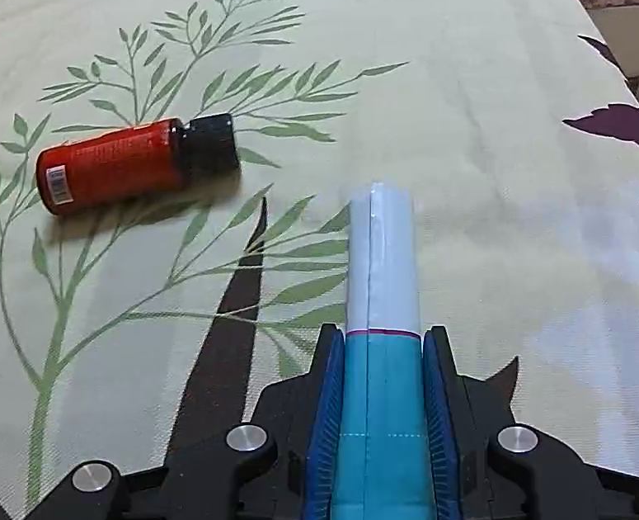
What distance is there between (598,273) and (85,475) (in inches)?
5.58

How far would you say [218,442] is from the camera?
7.8 centimetres

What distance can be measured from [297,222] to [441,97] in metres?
0.08

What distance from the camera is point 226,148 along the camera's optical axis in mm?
158

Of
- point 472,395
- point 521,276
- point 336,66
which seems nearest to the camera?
point 472,395

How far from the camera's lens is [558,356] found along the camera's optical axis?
0.12 meters

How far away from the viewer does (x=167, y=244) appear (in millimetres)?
156

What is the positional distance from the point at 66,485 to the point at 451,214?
0.13m

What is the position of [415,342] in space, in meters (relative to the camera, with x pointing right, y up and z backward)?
(0.022, -0.019, -0.115)

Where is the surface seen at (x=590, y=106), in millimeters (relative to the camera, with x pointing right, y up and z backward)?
(111, 63, -182)

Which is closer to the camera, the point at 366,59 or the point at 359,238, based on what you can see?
the point at 359,238

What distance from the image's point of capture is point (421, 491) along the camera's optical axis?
0.314 ft

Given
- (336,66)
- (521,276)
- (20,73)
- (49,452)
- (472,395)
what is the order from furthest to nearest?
(20,73) > (336,66) > (521,276) > (49,452) > (472,395)

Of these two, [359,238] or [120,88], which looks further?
[120,88]

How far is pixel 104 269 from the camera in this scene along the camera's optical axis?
0.15 m

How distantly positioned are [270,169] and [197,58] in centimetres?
9.0

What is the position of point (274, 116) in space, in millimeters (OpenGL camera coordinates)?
(-18, 54, -188)

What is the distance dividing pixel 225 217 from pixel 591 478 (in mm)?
129

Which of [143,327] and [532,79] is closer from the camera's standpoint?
[143,327]

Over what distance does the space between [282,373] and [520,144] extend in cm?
11.5

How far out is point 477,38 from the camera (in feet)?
0.70

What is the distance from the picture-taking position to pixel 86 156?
15.3 cm

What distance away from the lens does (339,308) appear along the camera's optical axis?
0.14 m
